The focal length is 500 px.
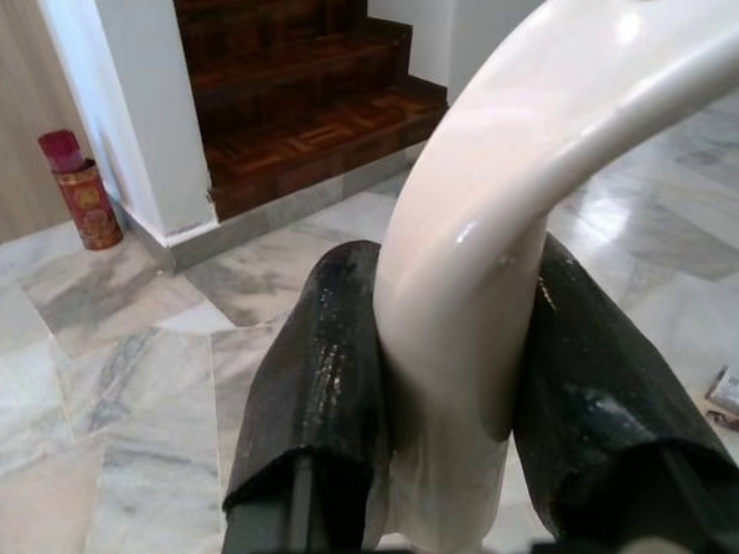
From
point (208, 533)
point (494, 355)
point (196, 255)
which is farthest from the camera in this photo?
point (196, 255)

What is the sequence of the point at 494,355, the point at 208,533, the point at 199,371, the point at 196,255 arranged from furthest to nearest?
the point at 196,255 → the point at 199,371 → the point at 208,533 → the point at 494,355

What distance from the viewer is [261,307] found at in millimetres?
1170

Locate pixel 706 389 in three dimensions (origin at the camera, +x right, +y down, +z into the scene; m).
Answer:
(0.671, 0.225, 0.993)

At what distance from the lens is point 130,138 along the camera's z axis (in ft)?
3.554

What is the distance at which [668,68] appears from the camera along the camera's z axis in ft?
0.220

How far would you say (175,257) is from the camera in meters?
1.243

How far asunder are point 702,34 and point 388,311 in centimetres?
5.7

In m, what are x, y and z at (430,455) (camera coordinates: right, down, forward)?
(0.009, 0.026, 0.074)

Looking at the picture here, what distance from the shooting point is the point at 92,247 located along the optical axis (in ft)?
4.407

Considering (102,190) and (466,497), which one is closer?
(466,497)

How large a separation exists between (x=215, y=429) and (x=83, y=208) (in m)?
0.724

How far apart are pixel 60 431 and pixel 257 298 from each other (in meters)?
0.466

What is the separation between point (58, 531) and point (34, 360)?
39.9cm

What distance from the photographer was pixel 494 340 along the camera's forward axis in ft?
0.197

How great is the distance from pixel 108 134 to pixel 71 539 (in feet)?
2.825

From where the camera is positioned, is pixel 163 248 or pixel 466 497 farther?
pixel 163 248

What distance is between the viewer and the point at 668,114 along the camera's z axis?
70 millimetres

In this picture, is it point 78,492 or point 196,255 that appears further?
point 196,255

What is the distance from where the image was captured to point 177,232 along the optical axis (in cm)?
123.7

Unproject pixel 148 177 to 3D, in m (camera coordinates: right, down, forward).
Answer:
(-0.498, -0.223, 1.119)

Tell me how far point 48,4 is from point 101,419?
35.73 inches

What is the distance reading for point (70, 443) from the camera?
35.98 inches
